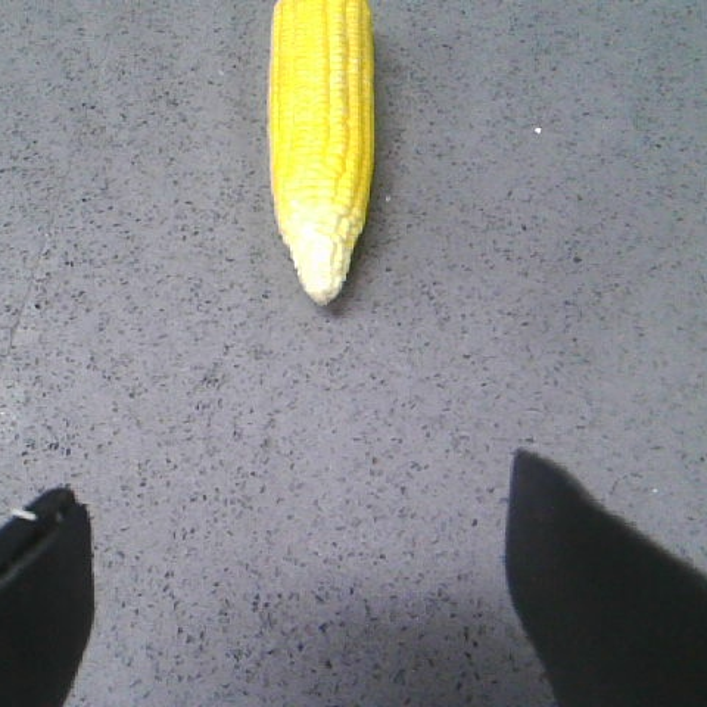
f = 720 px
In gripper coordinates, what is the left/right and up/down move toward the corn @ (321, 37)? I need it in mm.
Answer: right: 9 millimeters; up: 82 millimeters
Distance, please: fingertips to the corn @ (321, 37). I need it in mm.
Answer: 272 millimeters
